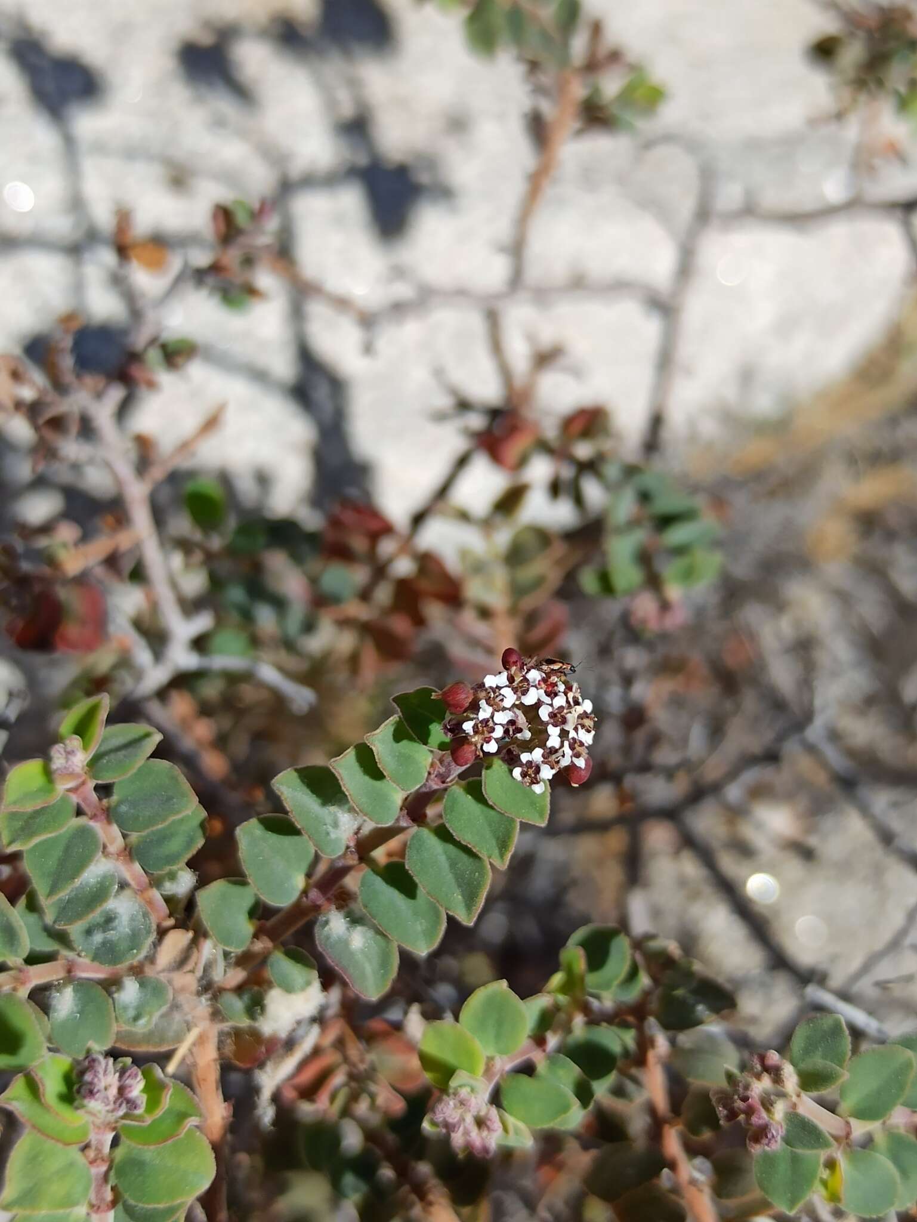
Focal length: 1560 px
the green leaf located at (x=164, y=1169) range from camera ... 18.7 centimeters
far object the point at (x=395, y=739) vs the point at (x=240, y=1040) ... the point at (x=240, y=1040)
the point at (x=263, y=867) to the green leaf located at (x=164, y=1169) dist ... 3.8 centimeters
